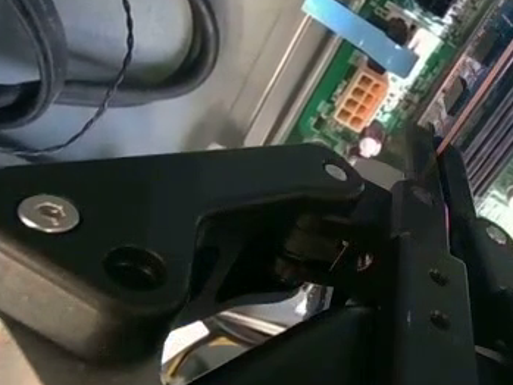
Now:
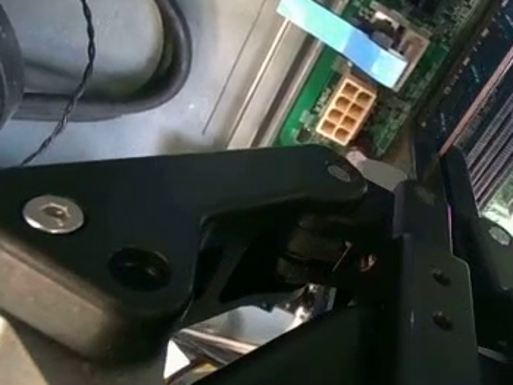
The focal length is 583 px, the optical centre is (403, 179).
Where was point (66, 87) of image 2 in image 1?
[104, 74]
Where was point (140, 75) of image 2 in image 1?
[170, 65]
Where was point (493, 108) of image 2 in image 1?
[494, 101]
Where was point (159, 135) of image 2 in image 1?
[186, 121]
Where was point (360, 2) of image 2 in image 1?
[376, 1]
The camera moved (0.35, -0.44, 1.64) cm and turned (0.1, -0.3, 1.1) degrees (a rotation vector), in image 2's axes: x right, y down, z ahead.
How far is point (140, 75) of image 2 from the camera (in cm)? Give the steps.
Match in image 1: (170, 65)
Lens distortion: small
Without the rotation = (170, 65) rotated by (-0.1, 0.3, -1.1) degrees = (171, 71)
Disparity in x = 171 − 140 = 31 px
Pixels from centre = 171 − 403 = -232 px
Depth = (focal length × move right − pixels from centre × move ahead) / disparity = (583 × 0.35 − (-232) × 1.64) / 31 = (204.05 − (-380.48)) / 31 = 584.53 / 31 = 18.9 cm
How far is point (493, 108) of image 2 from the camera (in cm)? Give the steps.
Match in image 1: (494, 101)
Lens distortion: small
Without the rotation = (494, 101) rotated by (-0.1, 0.3, -1.1) degrees = (496, 100)
Disparity in y = 100 − 108 = -8 px, too small to triangulate
Estimated depth ≈ 17.1 cm
